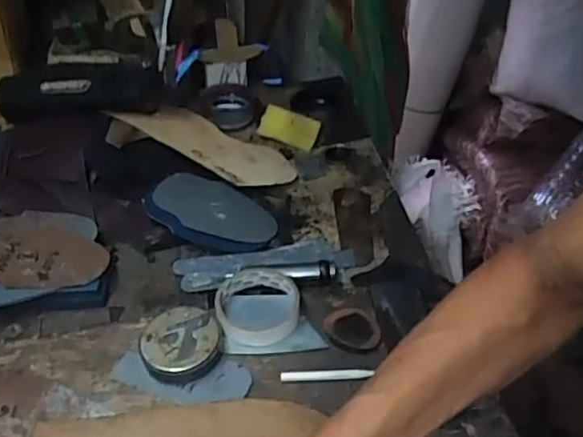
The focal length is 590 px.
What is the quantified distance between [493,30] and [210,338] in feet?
5.496

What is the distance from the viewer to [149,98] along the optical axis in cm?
79.9

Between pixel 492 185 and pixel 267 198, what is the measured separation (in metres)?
1.211

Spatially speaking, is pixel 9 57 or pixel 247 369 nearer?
pixel 247 369

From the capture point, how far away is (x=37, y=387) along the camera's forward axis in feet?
1.803

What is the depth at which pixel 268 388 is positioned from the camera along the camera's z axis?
1.814ft

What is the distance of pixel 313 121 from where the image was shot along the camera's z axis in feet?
2.834

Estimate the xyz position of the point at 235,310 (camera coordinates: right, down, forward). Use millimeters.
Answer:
(-58, 95, 615)

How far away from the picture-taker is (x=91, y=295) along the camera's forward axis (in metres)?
0.632

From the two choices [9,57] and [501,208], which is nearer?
[9,57]

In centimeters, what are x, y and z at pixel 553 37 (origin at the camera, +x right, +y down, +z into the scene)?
(70.5, -48.7, 157.7)

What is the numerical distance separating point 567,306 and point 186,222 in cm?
43.6

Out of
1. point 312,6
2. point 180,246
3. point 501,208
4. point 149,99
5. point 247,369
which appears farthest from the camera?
point 501,208

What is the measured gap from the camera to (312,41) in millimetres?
941

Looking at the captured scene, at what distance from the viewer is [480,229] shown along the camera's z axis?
1.740 meters

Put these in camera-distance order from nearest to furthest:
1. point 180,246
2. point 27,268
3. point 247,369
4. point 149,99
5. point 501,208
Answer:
point 247,369 < point 27,268 < point 180,246 < point 149,99 < point 501,208

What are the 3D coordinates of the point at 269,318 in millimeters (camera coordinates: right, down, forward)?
(-23, 103, 608)

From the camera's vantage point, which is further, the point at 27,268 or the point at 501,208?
the point at 501,208

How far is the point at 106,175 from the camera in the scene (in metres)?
0.752

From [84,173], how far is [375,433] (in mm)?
511

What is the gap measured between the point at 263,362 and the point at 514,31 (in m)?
1.360

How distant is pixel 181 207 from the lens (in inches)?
28.32

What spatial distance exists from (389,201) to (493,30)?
1.372m
